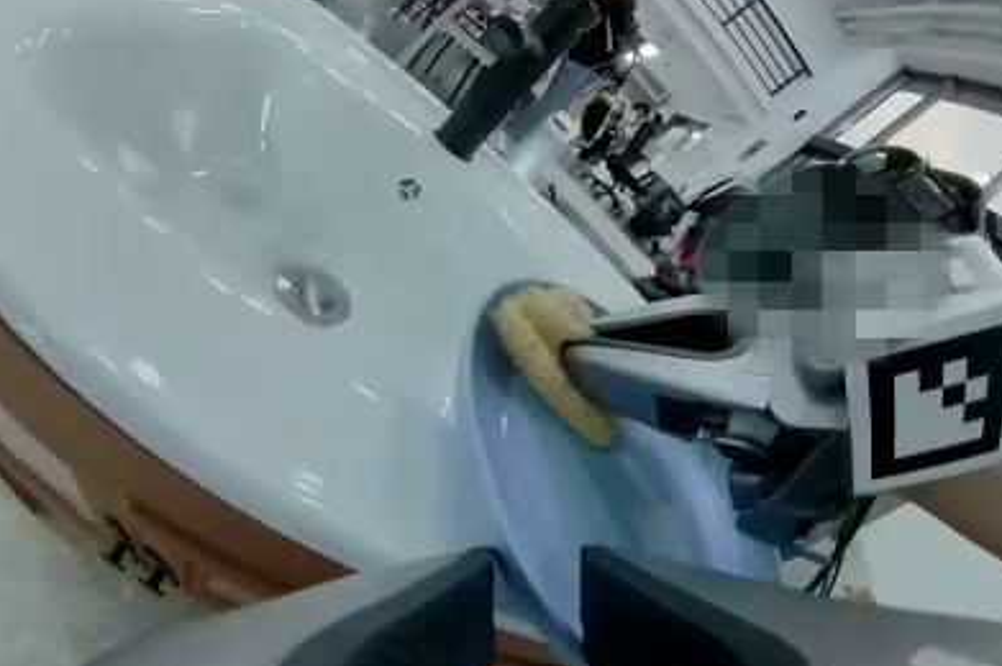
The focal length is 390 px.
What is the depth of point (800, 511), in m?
0.14
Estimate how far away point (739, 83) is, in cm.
393.9
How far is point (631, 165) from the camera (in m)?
3.74
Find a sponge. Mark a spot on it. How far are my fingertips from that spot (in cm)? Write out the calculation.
Where the fingertips would meet: at (560, 548), depth ≈ 11.0 cm
Sponge: at (536, 318), depth ≈ 17.9 cm
Forward = object depth − fingertip depth = 17.9 − 11.0 = 6.9 cm
Right of the fingertips ≈ -0.6 cm
Down from the fingertips ≈ -7.7 cm
Distance = √(forward² + right² + down²) = √(6.9² + (-0.6)² + (-7.7)²) = 10.4 cm
